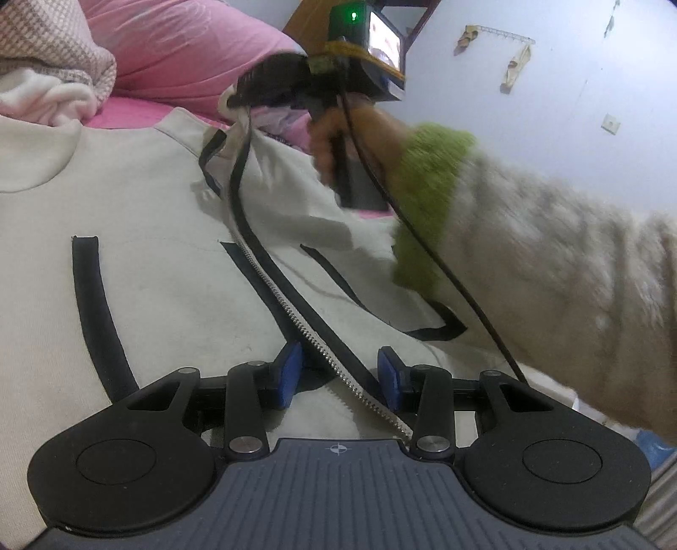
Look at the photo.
| distance from camera to the cream jacket at pixel x=160, y=236 (cm) | 18 |
| distance from camera to the zipper at pixel x=314, y=339 (cm) | 16 |
| distance from camera to the smooth pink pillow at pixel x=182, y=46 (cm) | 43 |
| distance from camera to pixel x=564, y=106 (cm) | 110 |
